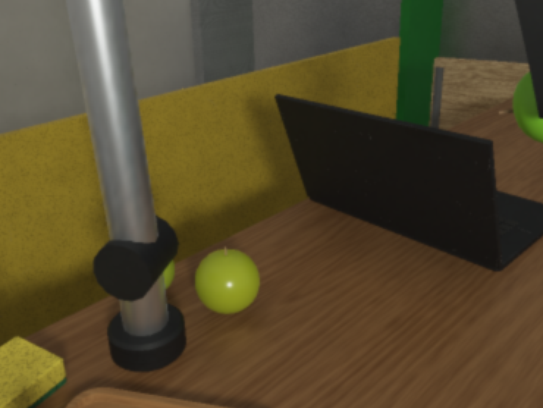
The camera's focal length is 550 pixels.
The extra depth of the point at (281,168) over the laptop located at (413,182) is 0.715 m.
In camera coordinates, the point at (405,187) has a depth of 0.759 m.
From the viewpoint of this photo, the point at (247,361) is 0.602 m away.
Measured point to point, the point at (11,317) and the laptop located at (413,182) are 0.758 m apart.
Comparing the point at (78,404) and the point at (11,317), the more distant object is the point at (11,317).
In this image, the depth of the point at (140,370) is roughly 0.583 m.
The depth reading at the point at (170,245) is 0.578 m.
